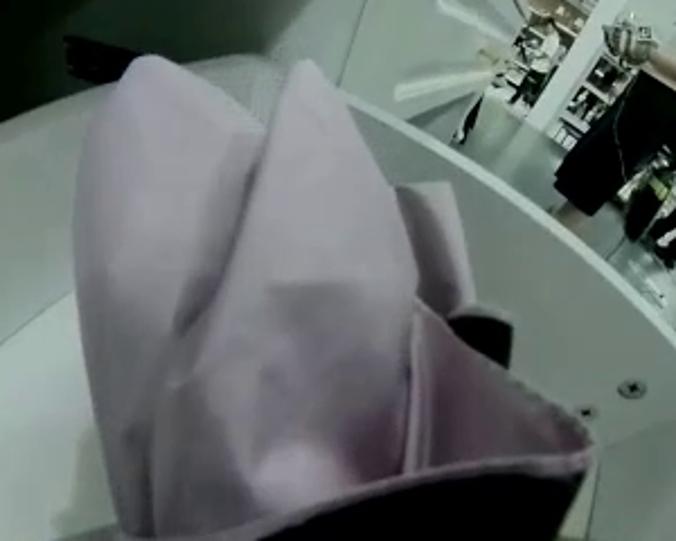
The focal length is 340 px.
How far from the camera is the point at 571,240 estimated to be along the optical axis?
145mm

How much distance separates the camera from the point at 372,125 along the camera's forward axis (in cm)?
16.0

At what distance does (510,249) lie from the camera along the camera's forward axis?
6.02 inches

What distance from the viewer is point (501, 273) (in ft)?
0.52

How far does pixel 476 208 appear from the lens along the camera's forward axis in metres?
0.15

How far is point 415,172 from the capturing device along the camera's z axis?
0.16m
